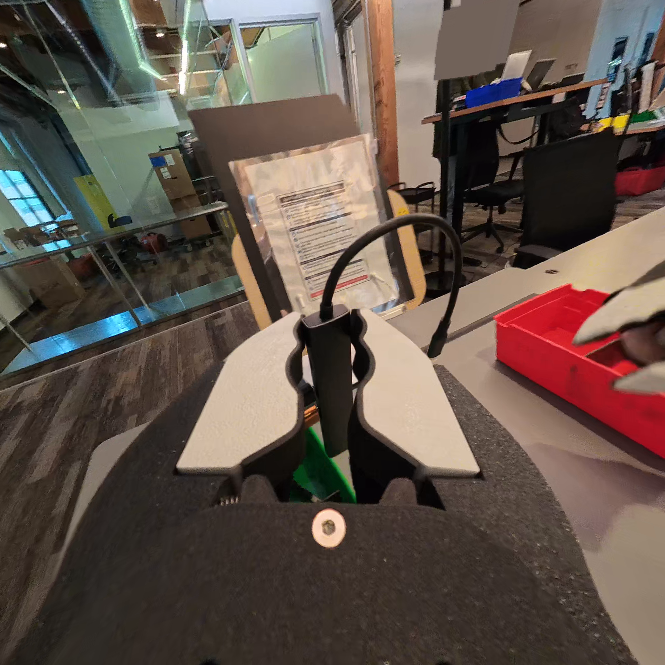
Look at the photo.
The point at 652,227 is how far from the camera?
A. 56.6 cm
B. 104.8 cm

B.

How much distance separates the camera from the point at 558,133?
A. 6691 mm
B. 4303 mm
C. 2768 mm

C.

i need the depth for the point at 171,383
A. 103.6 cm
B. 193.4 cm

B.

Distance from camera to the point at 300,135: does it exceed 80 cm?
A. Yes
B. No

B.

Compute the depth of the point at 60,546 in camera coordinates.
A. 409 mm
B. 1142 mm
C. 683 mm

B.

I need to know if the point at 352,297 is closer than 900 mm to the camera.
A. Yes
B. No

A.

